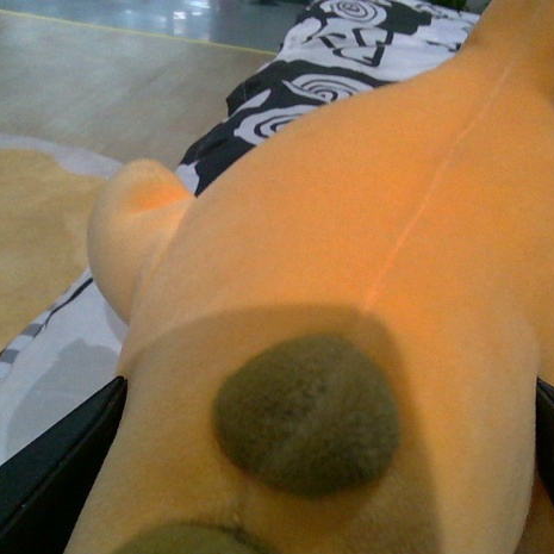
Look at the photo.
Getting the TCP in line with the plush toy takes 0.002 m to the right and 0.030 m up.
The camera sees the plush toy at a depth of 0.073 m.
